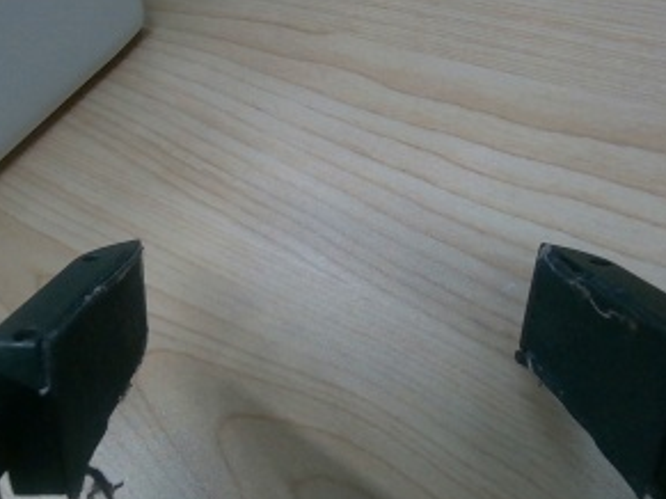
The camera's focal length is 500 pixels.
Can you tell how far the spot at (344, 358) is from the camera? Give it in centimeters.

11.6 cm

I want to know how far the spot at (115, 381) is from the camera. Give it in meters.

0.081 m

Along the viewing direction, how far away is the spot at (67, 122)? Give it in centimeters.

18.0 cm

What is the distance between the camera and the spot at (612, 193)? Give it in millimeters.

130 mm

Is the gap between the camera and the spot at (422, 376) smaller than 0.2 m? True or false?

true

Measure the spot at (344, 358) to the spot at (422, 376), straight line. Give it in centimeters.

1.8 cm

